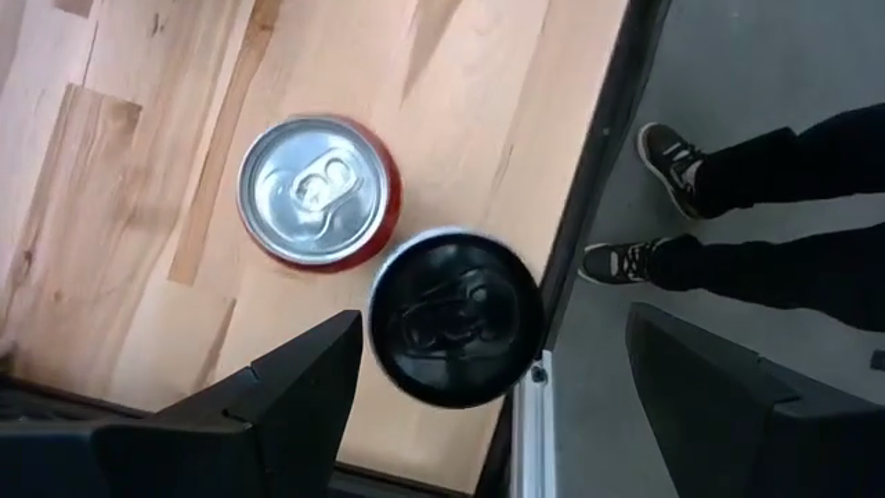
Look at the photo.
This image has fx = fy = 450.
left or right of the gripper, the Spindrift can seen at 321,187?
left

